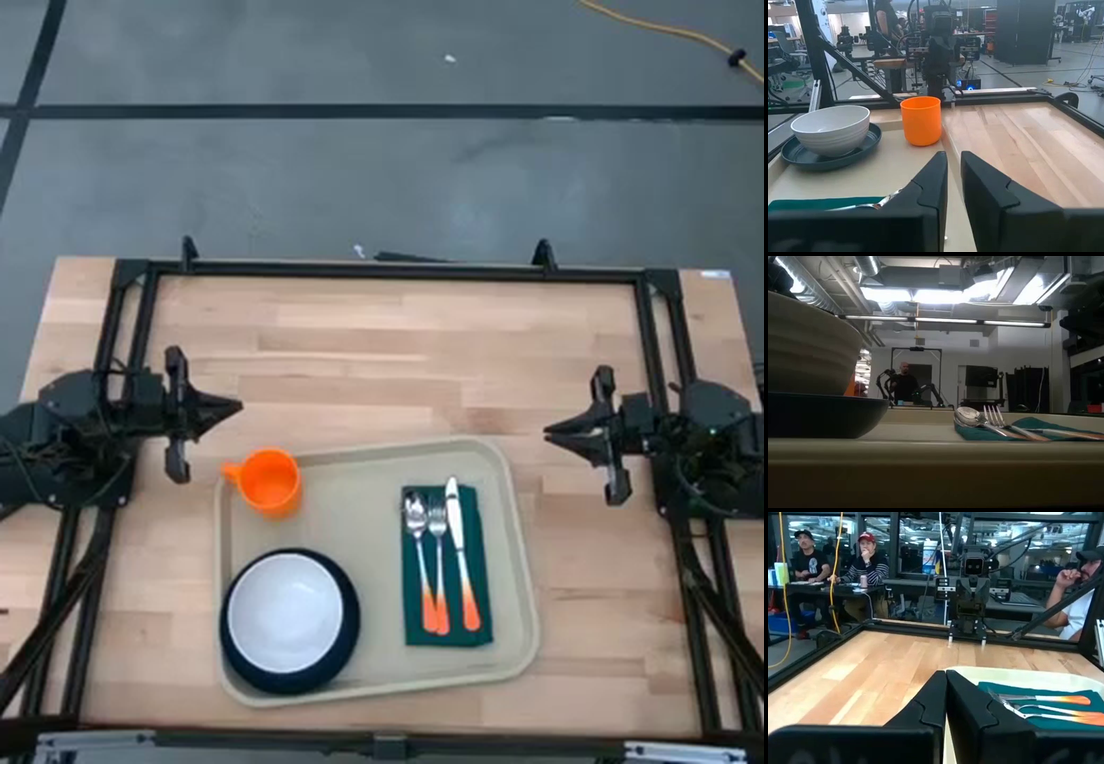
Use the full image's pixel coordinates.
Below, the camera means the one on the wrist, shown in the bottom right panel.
pixel (819,523) ↔ the table near (861,667) distance ... 12.6 feet
pixel (772,611) ↔ pixel (1014,639) distance ... 13.1 feet
pixel (902,687) ↔ pixel (905,563) distance ... 3.4 feet
pixel (874,588) ↔ pixel (775,589) distance ... 3.2 feet
farther target (the table near (861,667), pixel (874,588)) ... pixel (874,588)
pixel (905,563) distance from lens ... 4.4 feet
pixel (902,687) observed depth ... 1.5 feet
pixel (819,523) distance from viewpoint ... 11.3 feet
